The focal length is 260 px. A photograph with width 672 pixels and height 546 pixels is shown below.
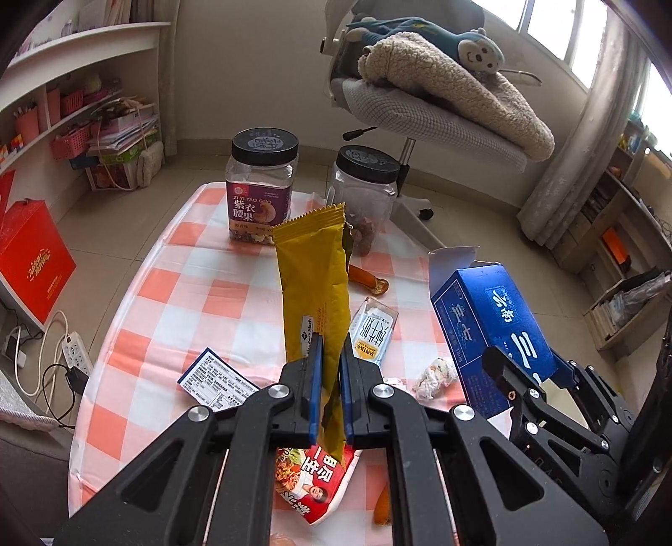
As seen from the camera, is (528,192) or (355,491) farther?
(528,192)

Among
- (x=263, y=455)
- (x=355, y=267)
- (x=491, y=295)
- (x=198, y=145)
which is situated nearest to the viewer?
(x=263, y=455)

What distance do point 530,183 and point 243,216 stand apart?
1631 millimetres

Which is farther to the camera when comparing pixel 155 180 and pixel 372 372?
pixel 155 180

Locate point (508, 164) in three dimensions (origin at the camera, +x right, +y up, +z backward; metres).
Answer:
(0.407, 0.260, -0.448)

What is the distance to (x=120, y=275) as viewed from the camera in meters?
0.605

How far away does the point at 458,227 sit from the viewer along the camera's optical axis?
1094mm

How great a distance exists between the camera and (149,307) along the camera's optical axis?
296 mm

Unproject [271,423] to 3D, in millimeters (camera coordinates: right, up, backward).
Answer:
(-17, -41, -64)

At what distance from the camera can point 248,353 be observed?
292mm

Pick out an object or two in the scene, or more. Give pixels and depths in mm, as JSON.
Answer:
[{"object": "checked table", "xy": [168, 290], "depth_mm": 321}, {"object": "yellow snack wrapper", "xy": [315, 286], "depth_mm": 116}, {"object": "white sachet", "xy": [372, 332], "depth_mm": 306}, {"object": "red food packet", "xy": [315, 483], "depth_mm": 165}, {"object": "printed label", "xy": [214, 380], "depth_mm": 244}]

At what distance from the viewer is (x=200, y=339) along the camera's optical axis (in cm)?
28.8

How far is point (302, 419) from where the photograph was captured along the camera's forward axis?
6.7 centimetres

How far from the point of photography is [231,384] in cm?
24.7

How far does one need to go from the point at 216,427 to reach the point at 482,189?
1.600 metres

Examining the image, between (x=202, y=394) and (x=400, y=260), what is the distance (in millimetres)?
371

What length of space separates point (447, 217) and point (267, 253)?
100.5 centimetres

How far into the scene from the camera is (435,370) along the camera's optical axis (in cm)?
29.5
